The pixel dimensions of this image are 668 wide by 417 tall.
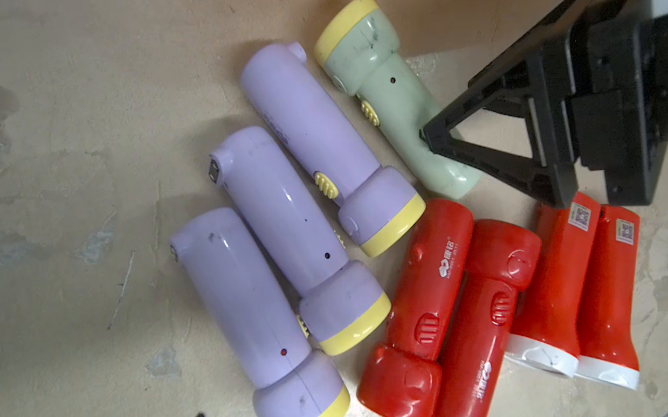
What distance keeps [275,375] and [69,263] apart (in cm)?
12.1

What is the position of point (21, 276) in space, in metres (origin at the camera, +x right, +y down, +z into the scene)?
(-0.155, 0.034, 0.200)

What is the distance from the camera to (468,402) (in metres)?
0.188

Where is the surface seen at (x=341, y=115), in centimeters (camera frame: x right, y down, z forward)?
(0.5, -4.7, 20.6)

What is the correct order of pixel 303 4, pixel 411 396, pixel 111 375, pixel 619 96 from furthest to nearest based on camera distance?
pixel 303 4 > pixel 111 375 > pixel 411 396 > pixel 619 96

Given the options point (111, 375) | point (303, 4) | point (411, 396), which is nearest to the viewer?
point (411, 396)

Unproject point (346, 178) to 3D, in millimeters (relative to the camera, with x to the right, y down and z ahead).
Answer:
(8, -14, 198)

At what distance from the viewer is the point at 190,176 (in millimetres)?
220

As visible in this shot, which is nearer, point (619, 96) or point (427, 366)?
point (619, 96)

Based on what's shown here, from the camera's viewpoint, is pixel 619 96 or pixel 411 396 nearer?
pixel 619 96

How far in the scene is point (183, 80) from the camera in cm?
22.7

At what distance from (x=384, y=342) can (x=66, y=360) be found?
163 millimetres

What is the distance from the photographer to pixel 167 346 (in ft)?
0.671

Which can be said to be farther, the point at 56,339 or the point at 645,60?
the point at 56,339

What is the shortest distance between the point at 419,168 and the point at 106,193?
173 mm

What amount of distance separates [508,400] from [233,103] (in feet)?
0.837

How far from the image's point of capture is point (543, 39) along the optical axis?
0.435 ft

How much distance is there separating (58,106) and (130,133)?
0.035 m

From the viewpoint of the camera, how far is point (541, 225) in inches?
9.36

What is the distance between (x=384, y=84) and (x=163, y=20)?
13.1 centimetres

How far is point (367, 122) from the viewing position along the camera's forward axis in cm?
24.1

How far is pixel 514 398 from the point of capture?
22.9 centimetres

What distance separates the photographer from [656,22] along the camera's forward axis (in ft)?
0.399
